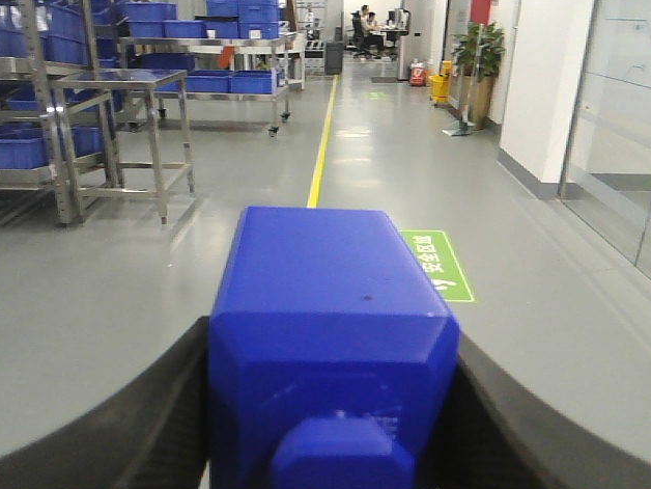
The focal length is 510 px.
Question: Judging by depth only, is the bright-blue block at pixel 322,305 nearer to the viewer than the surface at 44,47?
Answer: yes

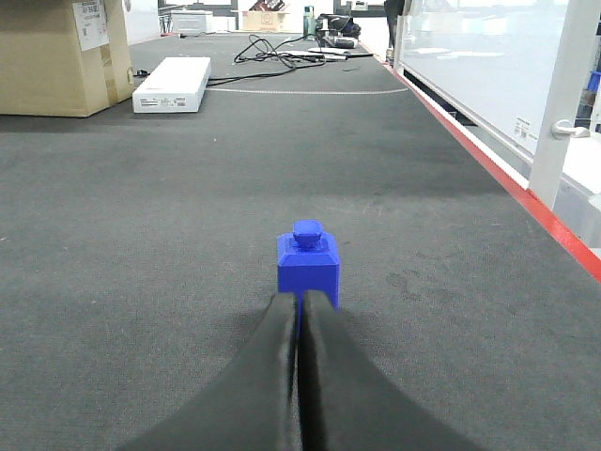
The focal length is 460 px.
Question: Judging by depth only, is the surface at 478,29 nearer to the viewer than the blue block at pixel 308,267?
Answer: no

